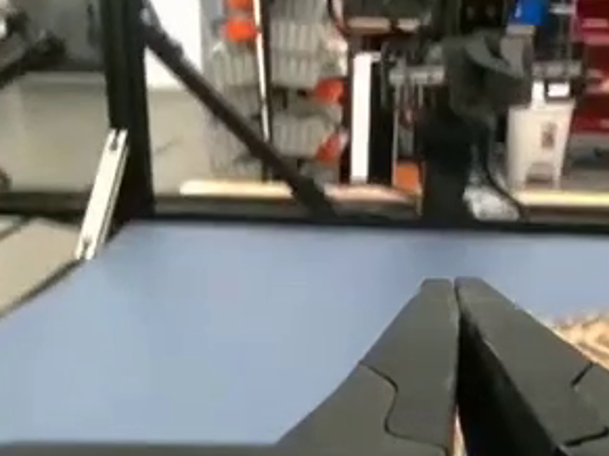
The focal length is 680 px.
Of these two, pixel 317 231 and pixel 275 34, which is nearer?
pixel 317 231

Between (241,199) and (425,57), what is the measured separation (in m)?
0.314

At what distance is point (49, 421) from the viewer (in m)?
0.429

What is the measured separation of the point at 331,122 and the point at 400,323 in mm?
2808

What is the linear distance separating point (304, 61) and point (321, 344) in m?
2.264

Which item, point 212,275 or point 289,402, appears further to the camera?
point 212,275

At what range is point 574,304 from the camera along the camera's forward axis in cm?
55.5

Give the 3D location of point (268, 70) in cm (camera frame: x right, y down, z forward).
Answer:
(-13.1, -61.4, 262.7)

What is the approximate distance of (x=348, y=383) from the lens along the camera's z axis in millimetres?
70

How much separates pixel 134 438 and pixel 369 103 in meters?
2.144

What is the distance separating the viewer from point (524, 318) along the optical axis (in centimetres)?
8.5

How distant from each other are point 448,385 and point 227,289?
548mm

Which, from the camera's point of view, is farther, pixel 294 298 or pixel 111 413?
pixel 294 298

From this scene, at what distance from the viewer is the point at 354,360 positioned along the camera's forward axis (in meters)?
0.485

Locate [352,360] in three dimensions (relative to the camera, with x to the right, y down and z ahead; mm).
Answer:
(36, 94, 485)

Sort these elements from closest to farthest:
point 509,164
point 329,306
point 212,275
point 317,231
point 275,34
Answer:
point 329,306
point 212,275
point 317,231
point 275,34
point 509,164

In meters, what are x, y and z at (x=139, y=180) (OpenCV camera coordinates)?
(-0.182, -0.054, 0.783)

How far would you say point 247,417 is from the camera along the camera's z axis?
42.5cm

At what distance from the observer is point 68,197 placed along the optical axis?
842 millimetres

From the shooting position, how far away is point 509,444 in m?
0.072

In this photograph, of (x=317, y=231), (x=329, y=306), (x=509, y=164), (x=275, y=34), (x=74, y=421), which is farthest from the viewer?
(x=509, y=164)

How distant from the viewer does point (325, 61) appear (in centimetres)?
266.5

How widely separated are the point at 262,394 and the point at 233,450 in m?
0.425
